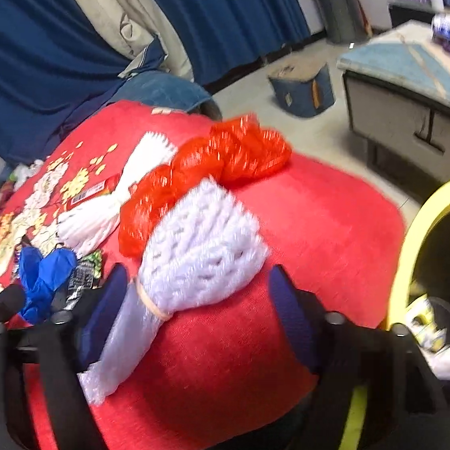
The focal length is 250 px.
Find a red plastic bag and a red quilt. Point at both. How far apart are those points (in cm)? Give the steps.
Red plastic bag: pixel (239, 151), depth ~ 15.7 cm
Red quilt: pixel (219, 372), depth ~ 10.5 cm
Offset in the image plane ~ 12.2 cm
Depth offset = 15.7 - 10.5 = 5.2 cm
Distance = sqrt(offset in the image plane**2 + depth offset**2) = sqrt(12.2**2 + 5.2**2) = 13.3 cm
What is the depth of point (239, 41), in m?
1.541
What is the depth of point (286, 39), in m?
1.620
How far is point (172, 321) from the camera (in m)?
0.133
